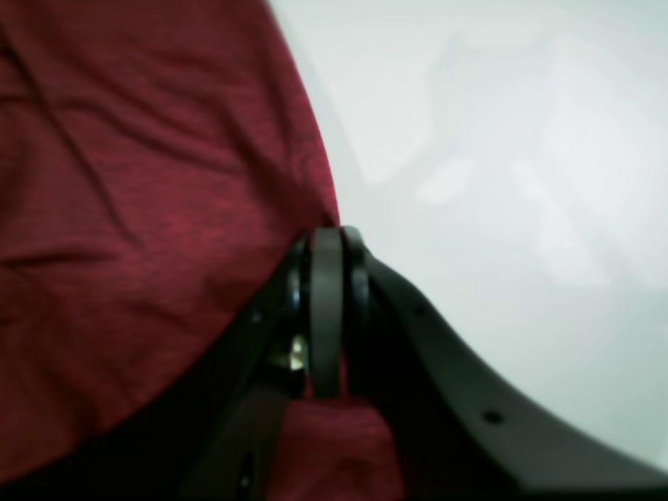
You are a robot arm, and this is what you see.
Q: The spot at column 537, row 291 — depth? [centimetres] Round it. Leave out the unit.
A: 15
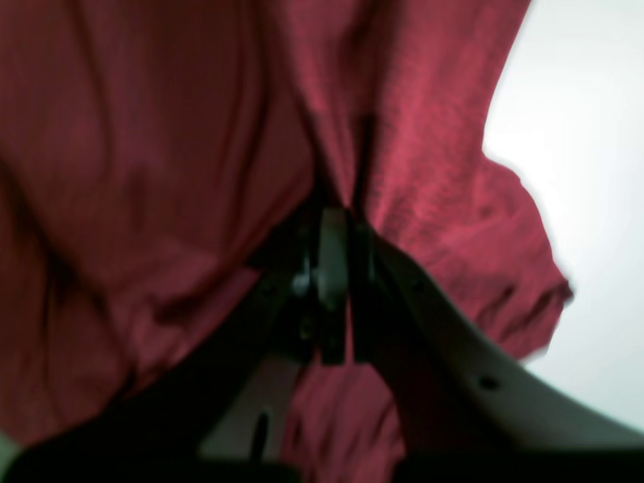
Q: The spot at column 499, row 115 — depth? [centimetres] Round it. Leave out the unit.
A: 20
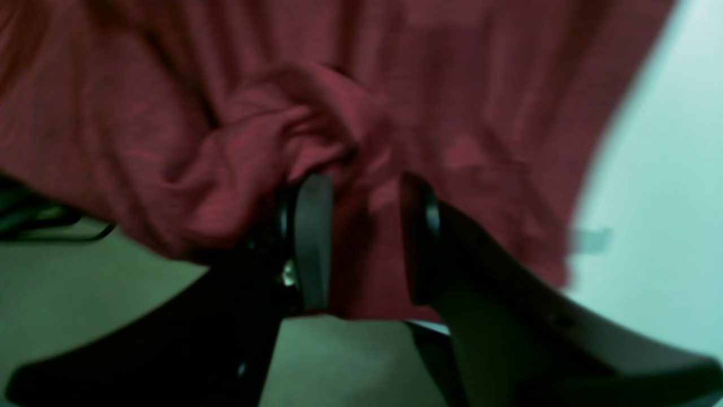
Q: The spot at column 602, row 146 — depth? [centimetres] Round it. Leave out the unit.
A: 14
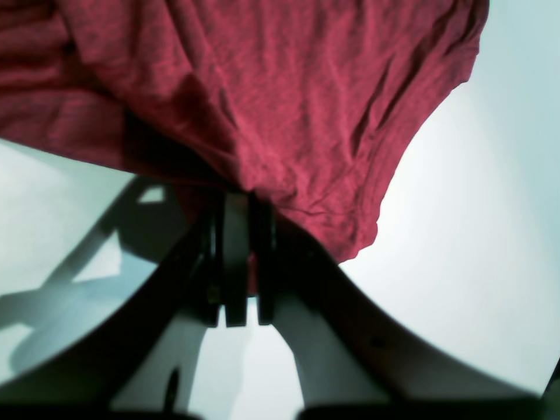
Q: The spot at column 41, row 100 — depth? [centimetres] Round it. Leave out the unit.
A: 10
